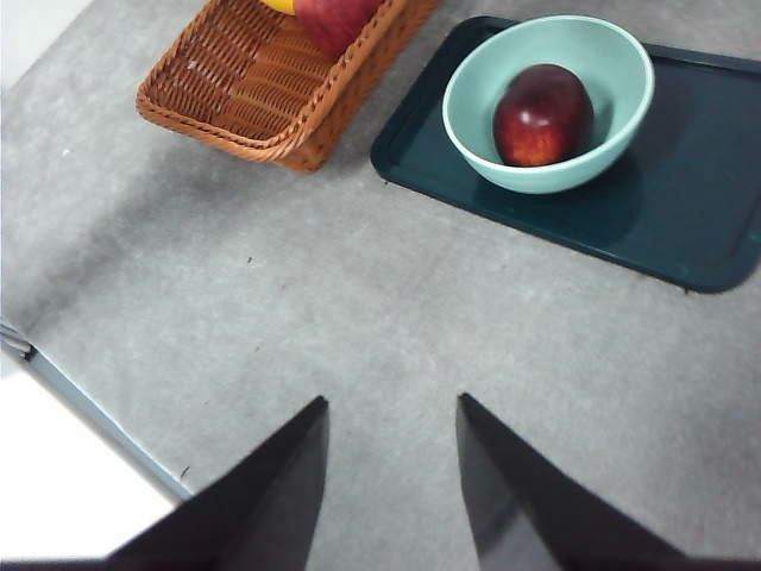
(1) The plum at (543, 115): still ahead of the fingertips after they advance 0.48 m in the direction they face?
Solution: Nope
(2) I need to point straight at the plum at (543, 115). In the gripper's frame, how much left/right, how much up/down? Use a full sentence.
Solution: It's 8.9 cm right and 5.0 cm up in the gripper's frame.
